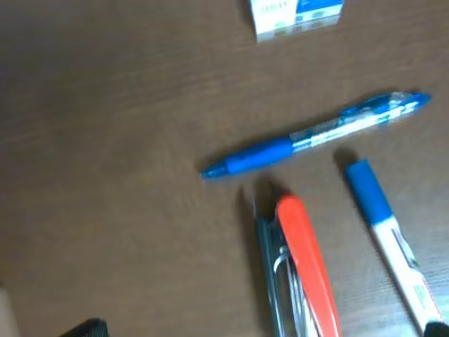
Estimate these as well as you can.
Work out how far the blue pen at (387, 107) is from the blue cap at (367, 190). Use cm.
5.1 cm
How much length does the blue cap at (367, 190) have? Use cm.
3.7 cm
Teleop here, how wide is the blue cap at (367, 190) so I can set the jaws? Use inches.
0.6 in
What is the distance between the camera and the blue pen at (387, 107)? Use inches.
8.6 in
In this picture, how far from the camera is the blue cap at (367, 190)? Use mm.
216 mm
